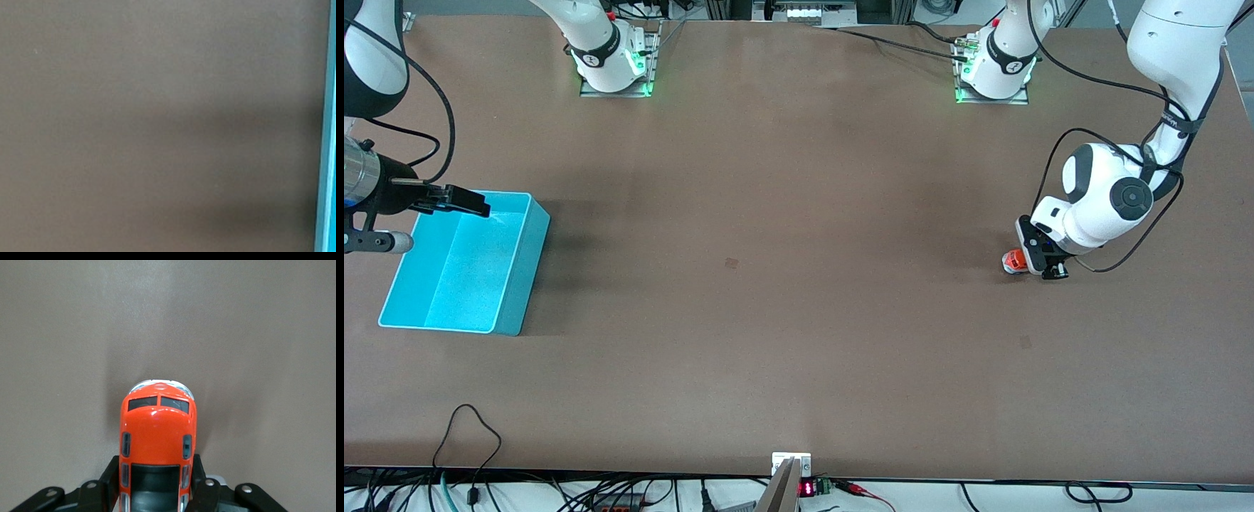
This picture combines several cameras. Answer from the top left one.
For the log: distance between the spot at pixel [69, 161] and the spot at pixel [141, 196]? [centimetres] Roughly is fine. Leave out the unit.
8
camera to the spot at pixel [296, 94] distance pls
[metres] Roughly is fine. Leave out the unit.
0.48
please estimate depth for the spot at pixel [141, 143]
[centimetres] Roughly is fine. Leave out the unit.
51
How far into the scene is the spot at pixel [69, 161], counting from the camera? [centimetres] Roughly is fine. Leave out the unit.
52
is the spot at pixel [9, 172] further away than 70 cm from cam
Nope.
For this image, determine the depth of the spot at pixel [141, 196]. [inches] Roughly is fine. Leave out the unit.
20
